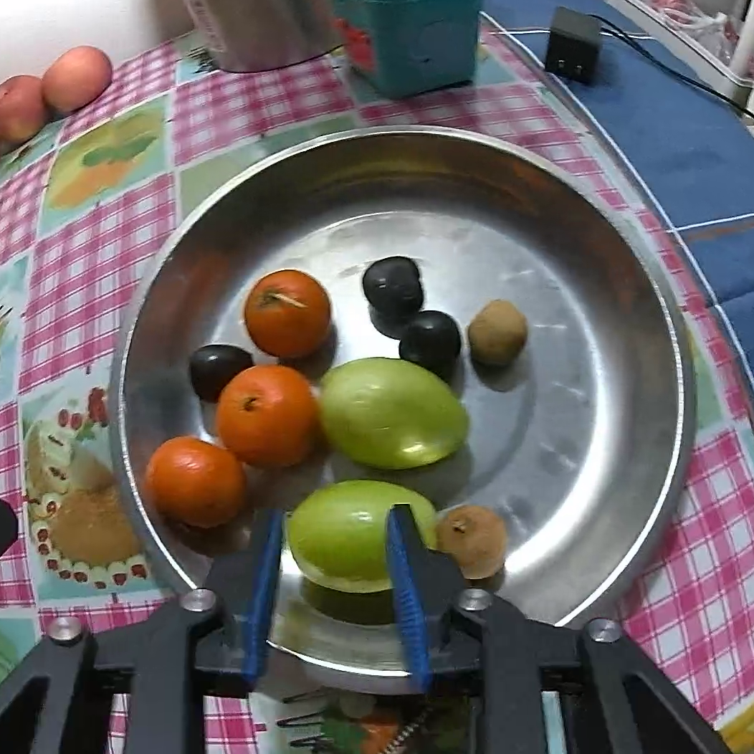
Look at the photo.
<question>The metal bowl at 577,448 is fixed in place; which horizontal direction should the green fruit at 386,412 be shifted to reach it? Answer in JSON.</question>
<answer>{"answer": "right"}</answer>
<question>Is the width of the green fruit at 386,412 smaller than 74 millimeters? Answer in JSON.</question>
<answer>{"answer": true}</answer>
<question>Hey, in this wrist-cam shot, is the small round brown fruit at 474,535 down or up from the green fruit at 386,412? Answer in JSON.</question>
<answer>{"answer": "down"}</answer>
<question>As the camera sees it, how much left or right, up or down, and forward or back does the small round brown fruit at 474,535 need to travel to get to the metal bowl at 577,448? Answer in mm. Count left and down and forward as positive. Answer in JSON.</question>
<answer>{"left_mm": -50, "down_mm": -25, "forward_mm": 19}</answer>
